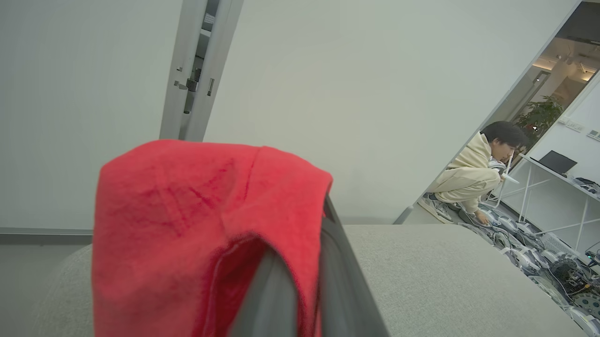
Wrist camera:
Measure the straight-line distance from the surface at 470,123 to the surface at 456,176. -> 0.837 metres.
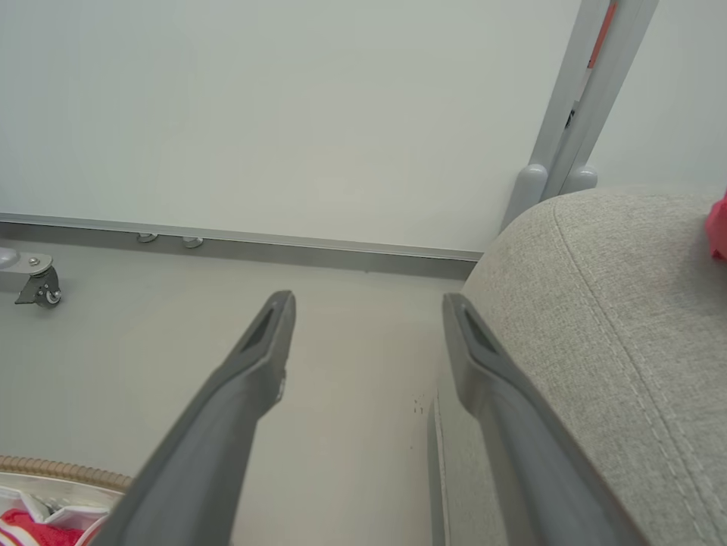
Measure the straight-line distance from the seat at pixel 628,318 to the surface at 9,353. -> 0.743 metres.
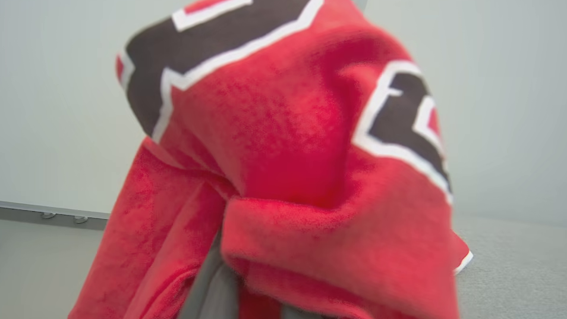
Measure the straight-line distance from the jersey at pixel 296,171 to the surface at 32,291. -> 0.806 metres.
